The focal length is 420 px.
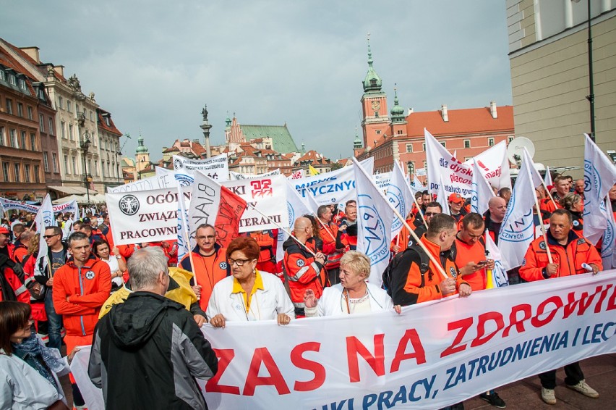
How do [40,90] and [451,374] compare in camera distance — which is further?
[40,90]

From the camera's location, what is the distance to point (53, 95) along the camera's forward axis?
48281 millimetres

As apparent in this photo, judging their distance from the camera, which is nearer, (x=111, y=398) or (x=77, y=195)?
(x=111, y=398)

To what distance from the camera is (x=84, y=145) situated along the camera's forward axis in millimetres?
38469

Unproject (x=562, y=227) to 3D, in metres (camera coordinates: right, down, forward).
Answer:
(2.43, 0.21, 3.99)

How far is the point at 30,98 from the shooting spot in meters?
42.6

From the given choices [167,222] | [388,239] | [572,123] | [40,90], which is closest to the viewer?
[388,239]

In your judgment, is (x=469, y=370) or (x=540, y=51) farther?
(x=540, y=51)

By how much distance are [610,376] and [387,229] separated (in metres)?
2.65

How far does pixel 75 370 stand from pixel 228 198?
232 cm

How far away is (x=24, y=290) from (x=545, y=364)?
5.75 metres

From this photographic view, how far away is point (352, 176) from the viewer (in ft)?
33.7

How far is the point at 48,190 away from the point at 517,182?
50.6 meters

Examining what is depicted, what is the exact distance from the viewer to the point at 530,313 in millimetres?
3668

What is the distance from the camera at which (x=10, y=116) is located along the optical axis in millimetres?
38875

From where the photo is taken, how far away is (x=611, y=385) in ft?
13.1

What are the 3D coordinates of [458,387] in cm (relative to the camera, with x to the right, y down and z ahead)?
(124, 150, 344)

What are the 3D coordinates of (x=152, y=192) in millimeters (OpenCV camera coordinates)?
(-2224, -181, 5961)

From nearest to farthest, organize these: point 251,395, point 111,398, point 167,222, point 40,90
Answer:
point 111,398
point 251,395
point 167,222
point 40,90

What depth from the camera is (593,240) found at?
4707mm

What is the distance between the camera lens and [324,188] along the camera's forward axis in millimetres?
10234

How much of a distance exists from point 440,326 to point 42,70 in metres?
57.5

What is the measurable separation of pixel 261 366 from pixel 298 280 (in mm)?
1547
